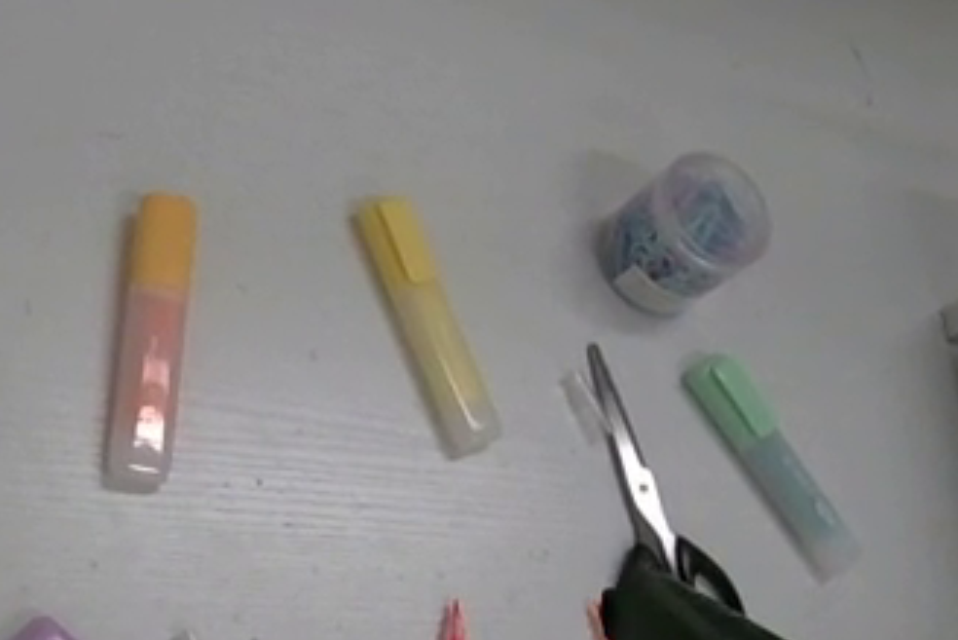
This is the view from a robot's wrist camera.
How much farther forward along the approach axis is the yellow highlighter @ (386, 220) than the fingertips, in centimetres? 31.0 centimetres.
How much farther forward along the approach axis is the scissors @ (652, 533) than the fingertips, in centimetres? 21.4 centimetres.
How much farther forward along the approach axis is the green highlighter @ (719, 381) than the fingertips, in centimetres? 28.4 centimetres.
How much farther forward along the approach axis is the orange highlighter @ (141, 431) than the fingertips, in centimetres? 19.9 centimetres.
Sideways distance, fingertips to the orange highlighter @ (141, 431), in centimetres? Left by 5.8 centimetres.
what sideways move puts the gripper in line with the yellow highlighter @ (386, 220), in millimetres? Right by 38 millimetres.
